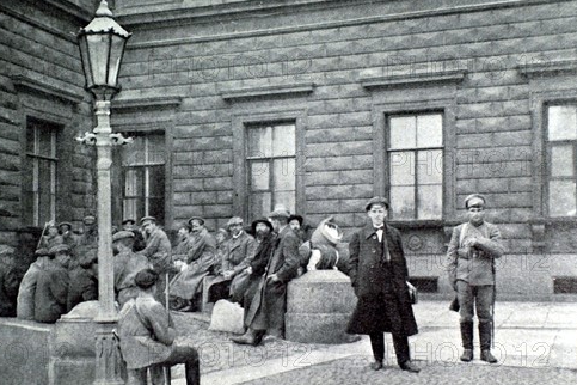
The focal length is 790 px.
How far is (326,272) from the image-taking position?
35.9 feet

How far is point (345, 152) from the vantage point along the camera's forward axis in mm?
17141

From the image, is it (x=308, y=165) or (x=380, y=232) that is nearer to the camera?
(x=380, y=232)

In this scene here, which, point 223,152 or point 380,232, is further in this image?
point 223,152

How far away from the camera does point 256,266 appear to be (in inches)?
439

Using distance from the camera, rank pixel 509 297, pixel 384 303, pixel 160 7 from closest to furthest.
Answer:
pixel 384 303 → pixel 509 297 → pixel 160 7

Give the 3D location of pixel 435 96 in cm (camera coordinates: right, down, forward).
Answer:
(302, -198, 1645)

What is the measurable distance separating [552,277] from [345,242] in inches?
158

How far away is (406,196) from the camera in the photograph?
16.8 m

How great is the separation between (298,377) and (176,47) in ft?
39.0

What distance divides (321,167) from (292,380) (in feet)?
31.0

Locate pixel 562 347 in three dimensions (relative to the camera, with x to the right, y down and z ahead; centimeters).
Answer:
(340, 192, 996)

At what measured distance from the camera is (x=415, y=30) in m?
16.6

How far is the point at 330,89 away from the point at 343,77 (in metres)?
0.39

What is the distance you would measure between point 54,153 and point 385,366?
438 inches

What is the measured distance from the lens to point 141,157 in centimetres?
1903

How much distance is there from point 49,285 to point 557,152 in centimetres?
1049

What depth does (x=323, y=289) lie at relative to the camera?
10.6 meters

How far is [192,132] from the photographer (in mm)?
18496

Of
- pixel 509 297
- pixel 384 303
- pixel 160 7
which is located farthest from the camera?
pixel 160 7

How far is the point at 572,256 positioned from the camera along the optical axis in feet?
50.1

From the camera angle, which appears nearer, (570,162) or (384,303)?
(384,303)

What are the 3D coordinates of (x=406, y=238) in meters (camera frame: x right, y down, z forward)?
(2.46, 0.96, 16.61)
